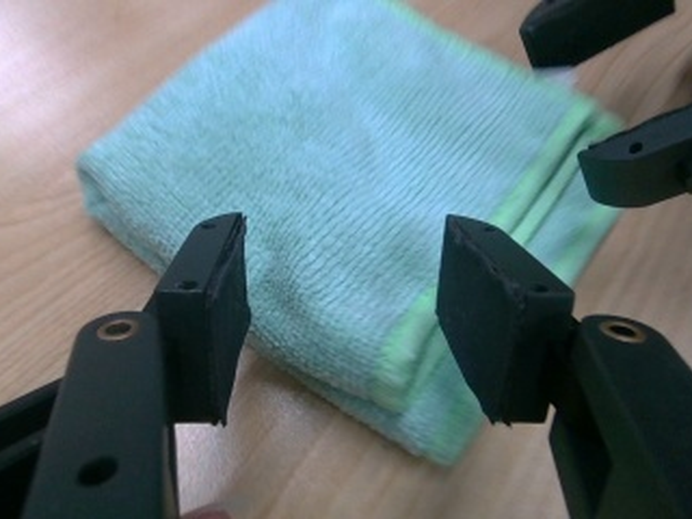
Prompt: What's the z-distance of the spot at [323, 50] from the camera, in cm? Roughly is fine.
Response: 15cm

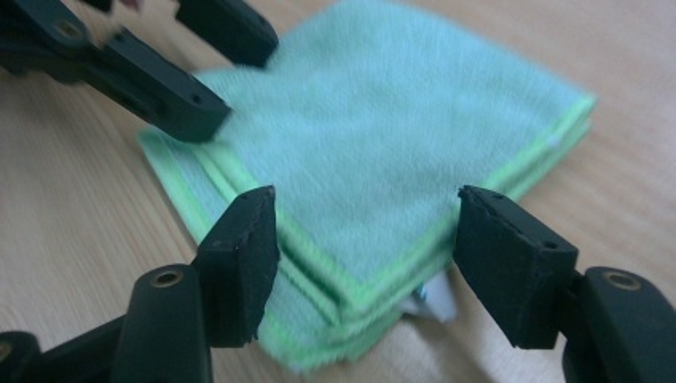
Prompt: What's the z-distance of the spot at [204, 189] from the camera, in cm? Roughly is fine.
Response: 11cm

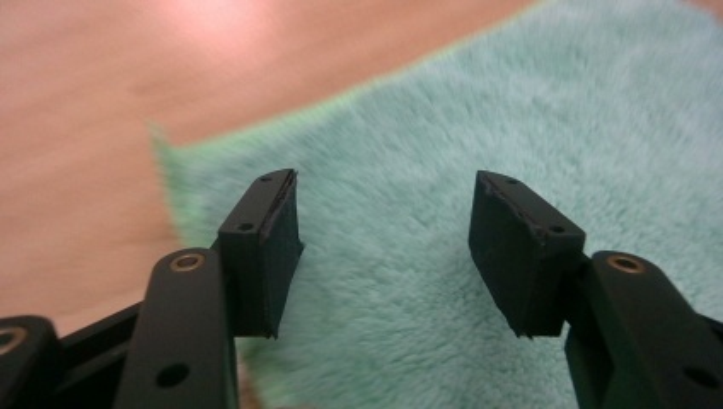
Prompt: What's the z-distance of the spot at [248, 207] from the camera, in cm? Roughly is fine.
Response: 8cm

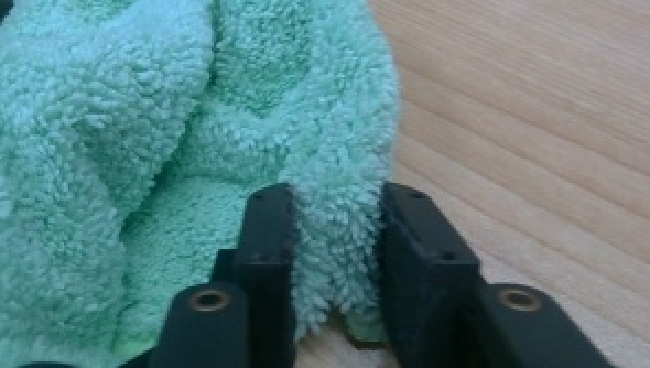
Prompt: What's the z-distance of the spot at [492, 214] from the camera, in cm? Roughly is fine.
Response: 12cm

